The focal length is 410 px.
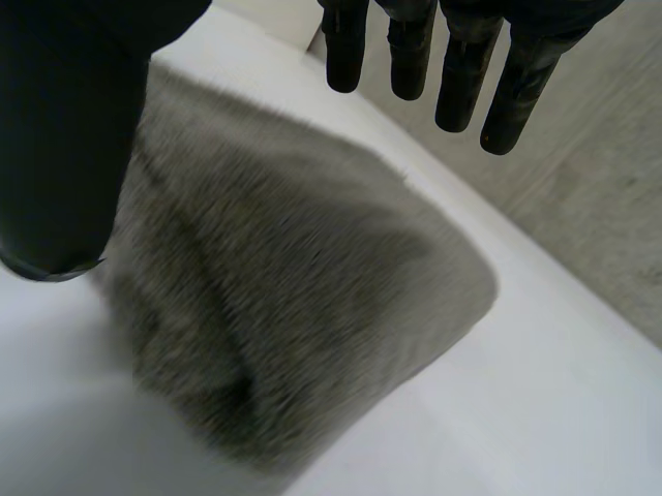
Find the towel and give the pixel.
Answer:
(301,311)

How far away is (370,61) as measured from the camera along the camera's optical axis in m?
0.828

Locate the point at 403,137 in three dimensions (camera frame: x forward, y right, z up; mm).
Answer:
(730, 137, 191)

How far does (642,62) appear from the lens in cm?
56.2

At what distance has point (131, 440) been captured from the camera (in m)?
0.131

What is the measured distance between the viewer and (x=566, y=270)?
63.4 centimetres

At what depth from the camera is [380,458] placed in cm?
16.5

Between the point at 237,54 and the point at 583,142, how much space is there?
20.56 inches

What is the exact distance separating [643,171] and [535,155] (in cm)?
14.5

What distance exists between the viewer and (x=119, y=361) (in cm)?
15.1

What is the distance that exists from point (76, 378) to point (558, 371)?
325 millimetres

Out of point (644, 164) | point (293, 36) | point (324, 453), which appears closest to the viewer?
point (324, 453)

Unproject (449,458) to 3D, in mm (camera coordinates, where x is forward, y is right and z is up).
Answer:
(186, 56, -98)

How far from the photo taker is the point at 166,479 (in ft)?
0.414

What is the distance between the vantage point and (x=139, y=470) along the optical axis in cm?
12.5

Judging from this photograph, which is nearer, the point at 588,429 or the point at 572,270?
the point at 588,429

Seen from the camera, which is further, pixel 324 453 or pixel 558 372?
pixel 558 372

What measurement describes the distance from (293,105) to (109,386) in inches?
16.21
